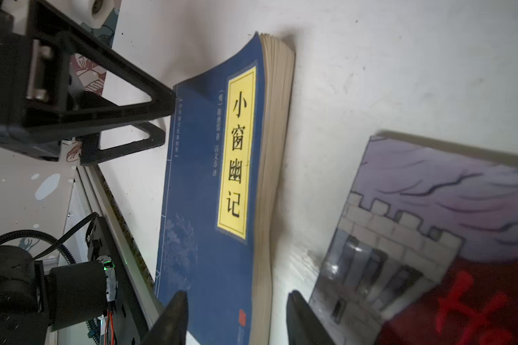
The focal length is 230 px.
* **jaw alignment to the book located at (229, 118):** Left by 3 mm, up by 48 mm.
* **depth reading for the book located at (229, 118):** 150 mm.
